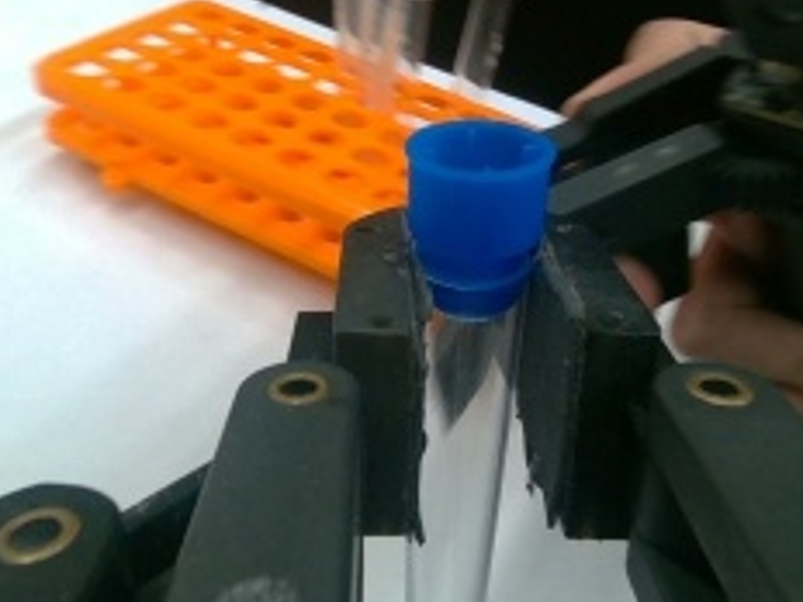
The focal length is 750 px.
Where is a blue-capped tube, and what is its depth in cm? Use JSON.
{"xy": [448, 153], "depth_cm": 10.2}
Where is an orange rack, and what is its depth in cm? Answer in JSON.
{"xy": [219, 119], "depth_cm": 32.4}
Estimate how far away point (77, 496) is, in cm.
6.4
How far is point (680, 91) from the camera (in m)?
0.179
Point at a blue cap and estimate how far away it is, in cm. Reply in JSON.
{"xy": [462, 219], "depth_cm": 9.2}
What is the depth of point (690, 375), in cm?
7.6
